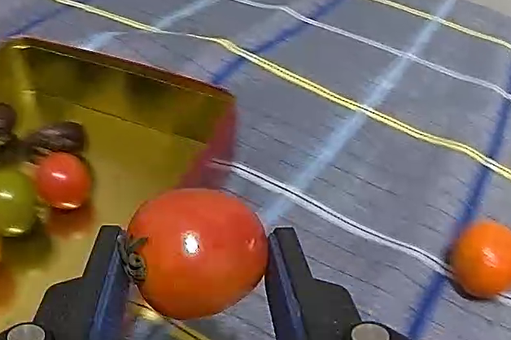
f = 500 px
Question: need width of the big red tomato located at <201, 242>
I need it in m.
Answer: 0.029 m

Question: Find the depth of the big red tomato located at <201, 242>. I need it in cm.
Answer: 10.6 cm

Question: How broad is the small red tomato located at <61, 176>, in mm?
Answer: 31 mm

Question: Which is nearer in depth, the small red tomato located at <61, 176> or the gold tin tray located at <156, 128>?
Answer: the small red tomato

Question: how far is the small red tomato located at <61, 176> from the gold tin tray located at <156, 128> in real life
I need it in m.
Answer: 0.086 m

